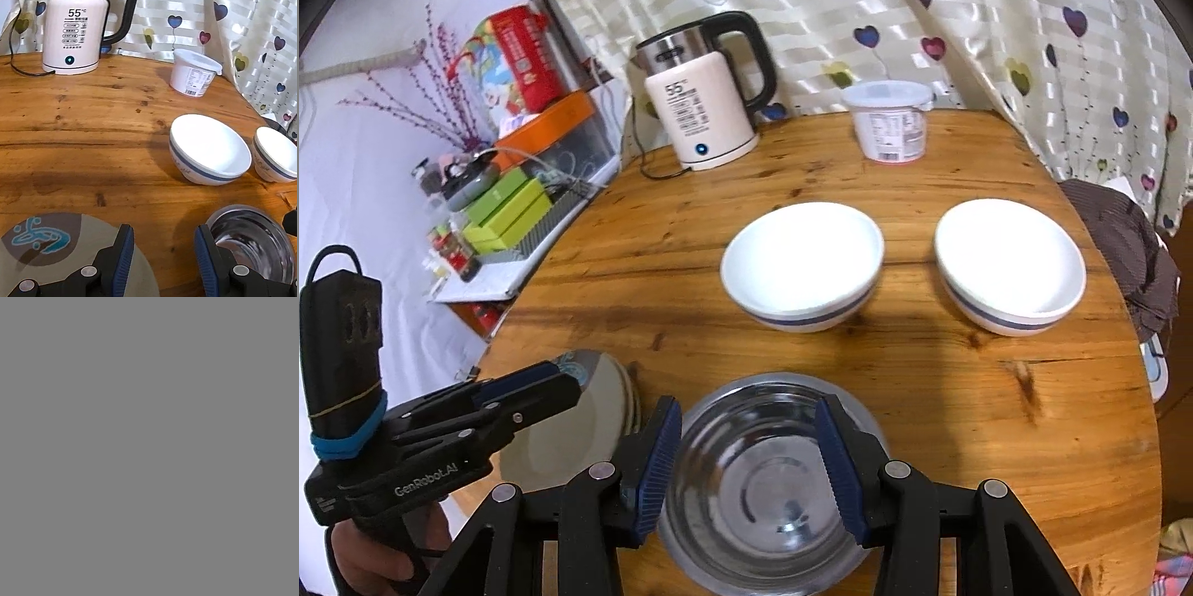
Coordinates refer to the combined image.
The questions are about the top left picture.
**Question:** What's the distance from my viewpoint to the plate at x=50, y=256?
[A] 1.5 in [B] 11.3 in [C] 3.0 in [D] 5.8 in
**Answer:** D

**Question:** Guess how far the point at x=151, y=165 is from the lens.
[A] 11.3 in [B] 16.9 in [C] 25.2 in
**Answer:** A

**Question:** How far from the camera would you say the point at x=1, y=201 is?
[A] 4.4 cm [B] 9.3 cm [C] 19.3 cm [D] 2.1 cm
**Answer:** C

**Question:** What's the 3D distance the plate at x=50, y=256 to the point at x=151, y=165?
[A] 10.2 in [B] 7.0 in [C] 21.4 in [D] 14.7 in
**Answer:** B

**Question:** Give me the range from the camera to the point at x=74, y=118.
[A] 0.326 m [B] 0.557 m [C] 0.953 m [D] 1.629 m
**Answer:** A

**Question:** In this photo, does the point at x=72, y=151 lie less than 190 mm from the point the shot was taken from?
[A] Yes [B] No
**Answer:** B

